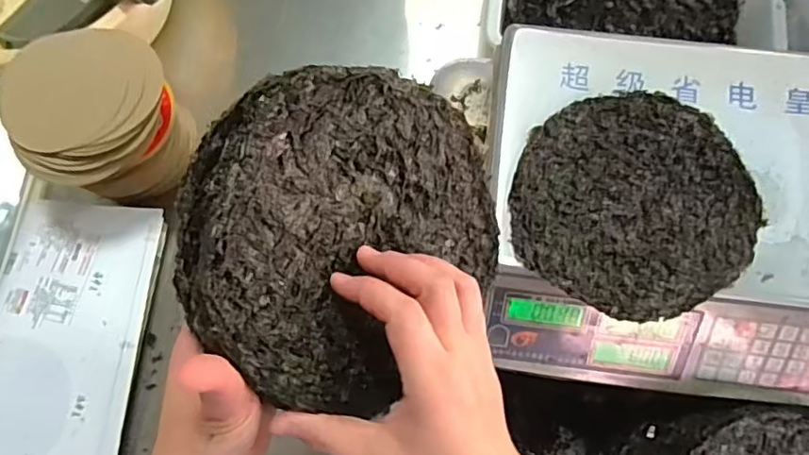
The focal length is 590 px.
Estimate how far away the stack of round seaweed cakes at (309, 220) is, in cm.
33.5
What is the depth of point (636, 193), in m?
0.471
